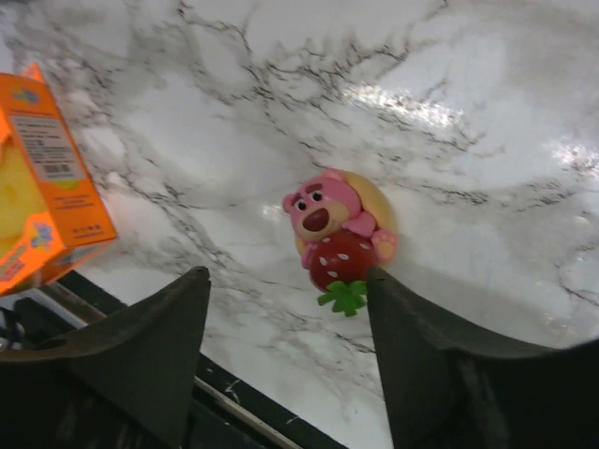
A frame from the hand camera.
In a left-right flipped copy of this picture, which side would the orange packet at column 37, row 187 be on relative to the pink bear at column 339, row 233, left or right?
1) right
2) left
-> 1) right
Drawing a vertical divider line midway between the orange packet at column 37, row 187 and the pink bear at column 339, row 233, which side of it is the pink bear at column 339, row 233 on, right or left?
1) left
2) right
-> 2) right
